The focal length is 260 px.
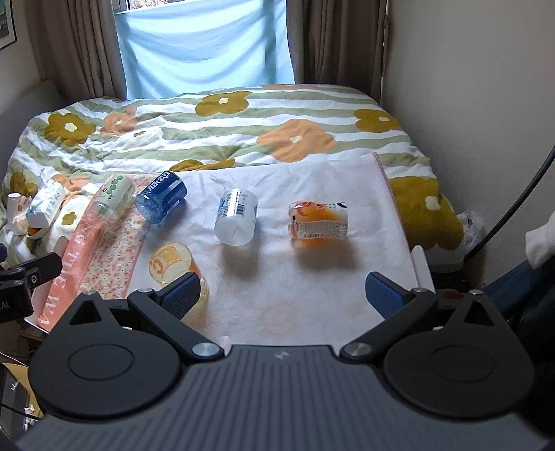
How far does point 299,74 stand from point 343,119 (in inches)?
23.97

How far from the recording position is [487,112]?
59.2 centimetres

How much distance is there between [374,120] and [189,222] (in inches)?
35.25

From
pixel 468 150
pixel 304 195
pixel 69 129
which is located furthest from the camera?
pixel 69 129

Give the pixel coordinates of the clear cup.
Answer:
(237, 217)

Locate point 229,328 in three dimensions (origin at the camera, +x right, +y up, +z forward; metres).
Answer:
(-0.067, -0.152, 0.312)

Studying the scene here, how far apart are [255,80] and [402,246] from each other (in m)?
1.495

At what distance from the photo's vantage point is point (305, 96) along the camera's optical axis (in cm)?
116.2

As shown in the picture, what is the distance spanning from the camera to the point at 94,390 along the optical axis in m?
0.034

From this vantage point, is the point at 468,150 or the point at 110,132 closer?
the point at 468,150

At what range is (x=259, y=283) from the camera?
14.09 inches

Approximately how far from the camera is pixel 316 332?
12.07 inches

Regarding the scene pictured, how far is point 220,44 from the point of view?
132.0 centimetres

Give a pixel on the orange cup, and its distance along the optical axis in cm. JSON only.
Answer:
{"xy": [318, 220], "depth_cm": 36.9}

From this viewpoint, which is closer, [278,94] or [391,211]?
[391,211]

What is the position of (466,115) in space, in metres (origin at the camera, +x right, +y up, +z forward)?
(0.665, 0.348, 0.703)

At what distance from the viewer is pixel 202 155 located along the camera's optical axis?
0.894m

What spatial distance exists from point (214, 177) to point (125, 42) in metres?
1.499

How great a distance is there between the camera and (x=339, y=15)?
1092mm
